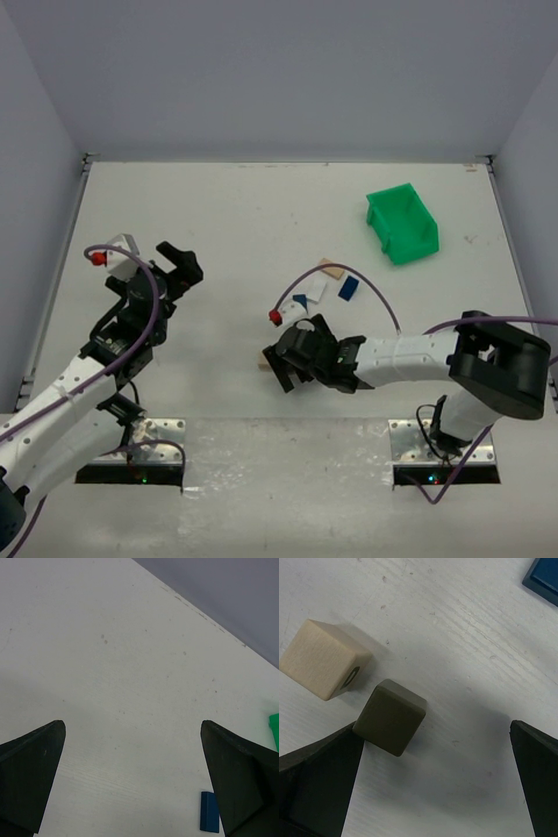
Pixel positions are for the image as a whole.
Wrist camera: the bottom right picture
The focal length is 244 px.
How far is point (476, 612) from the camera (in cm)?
14.1
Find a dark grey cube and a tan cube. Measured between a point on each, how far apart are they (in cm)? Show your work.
Dark grey cube: pixel (390, 716), depth ≈ 12.1 cm
Tan cube: pixel (322, 659), depth ≈ 11.5 cm
Difference across the image ≈ 4.2 cm
Depth difference = 12.1 - 11.5 = 0.6 cm
Total distance = √(difference across the image² + depth difference²) = √(4.2² + 0.6²) = 4.2 cm
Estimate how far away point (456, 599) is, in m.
0.139
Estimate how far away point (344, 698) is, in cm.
14.8
